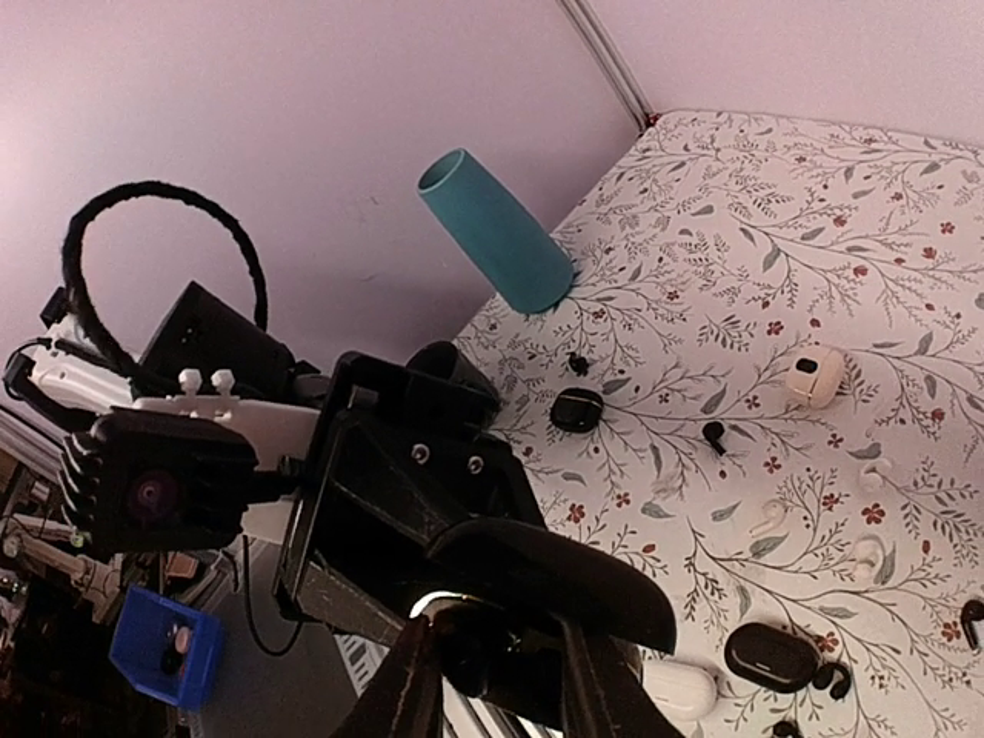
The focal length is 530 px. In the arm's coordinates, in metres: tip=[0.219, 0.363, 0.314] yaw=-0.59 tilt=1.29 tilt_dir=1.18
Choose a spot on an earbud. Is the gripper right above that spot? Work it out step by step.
Earbud: pixel (824, 675)
Spot straight below the gripper: (501, 634)
Gap right in the picture ≈ 0.046 m
Gap up in the picture ≈ 0.005 m (measured parallel to the ground, though from here the point appears below the landing spot)
Picture right, in the arm's axes = (cos(yaw), sin(yaw)) = (cos(-0.59), sin(-0.59)) = (0.831, -0.556)
Picture up, in the arm's axes = (-sin(yaw), cos(yaw)) = (0.556, 0.831)
Move = gap right · picture right + gap up · picture up = 0.046 · (0.831, -0.556) + 0.005 · (0.556, 0.831) = (0.041, -0.021) m
Goal = tip + move = (0.219, 0.363) + (0.041, -0.021) = (0.260, 0.342) m
Length of the move = √(0.041² + (-0.021)²) = 0.046 m
Lined up (within 0.02 m)? 0.046 ≥ 0.02, so no
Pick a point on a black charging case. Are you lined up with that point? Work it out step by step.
Black charging case: pixel (763, 654)
Spot straight below the gripper: (501, 634)
Gap right in the picture ≈ 0.011 m
Gap up in the picture ≈ 0.030 m (measured parallel to the ground, though from here the point appears below the landing spot)
Picture right, in the arm's axes = (cos(yaw), sin(yaw)) = (cos(-0.59), sin(-0.59)) = (0.831, -0.556)
Picture up, in the arm's axes = (-sin(yaw), cos(yaw)) = (0.556, 0.831)
Move = gap right · picture right + gap up · picture up = 0.011 · (0.831, -0.556) + 0.030 · (0.556, 0.831) = (0.026, 0.019) m
Goal = tip + move = (0.219, 0.363) + (0.026, 0.019) = (0.245, 0.382) m
Length of the move = √(0.026² + 0.019²) = 0.032 m
Lined up (within 0.02 m)? 0.032 ≥ 0.02, so no
